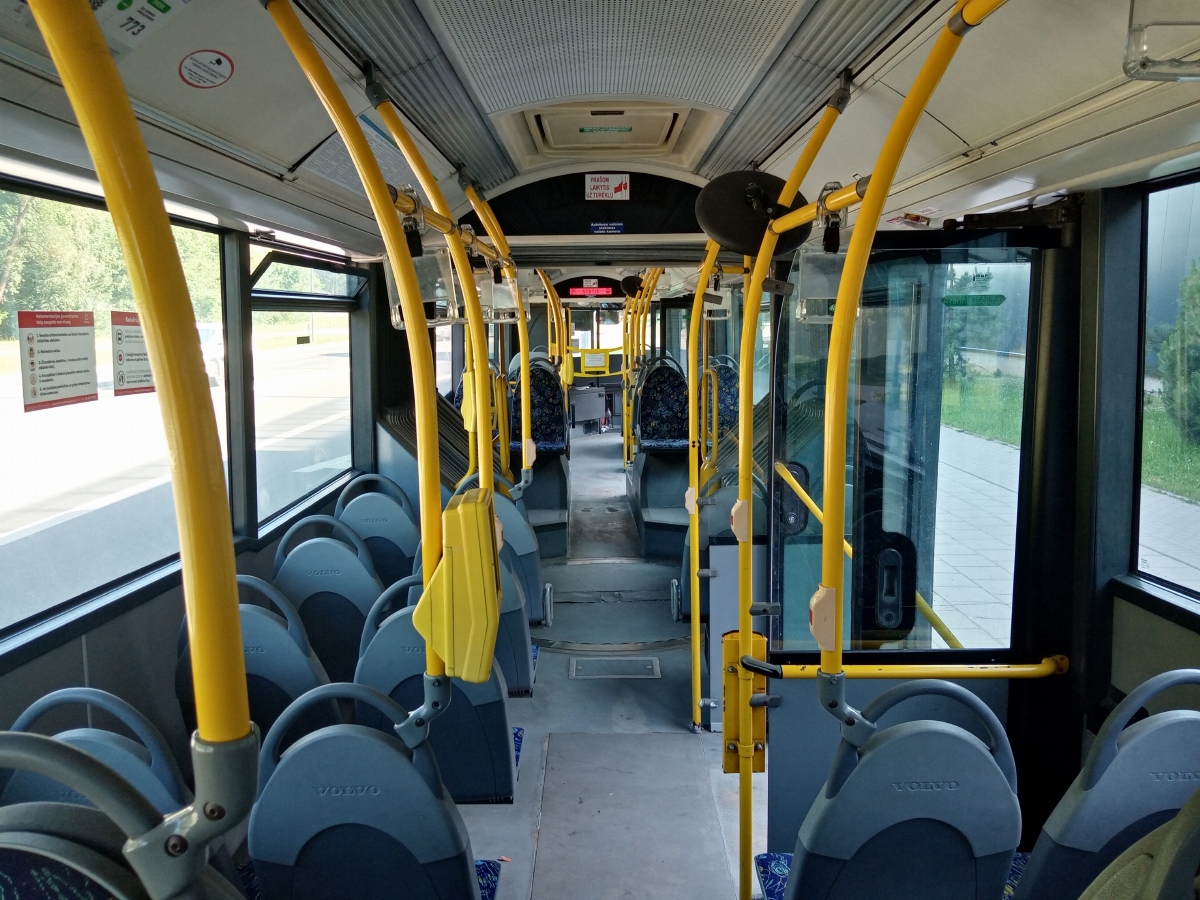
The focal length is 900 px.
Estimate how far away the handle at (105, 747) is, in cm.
167.3
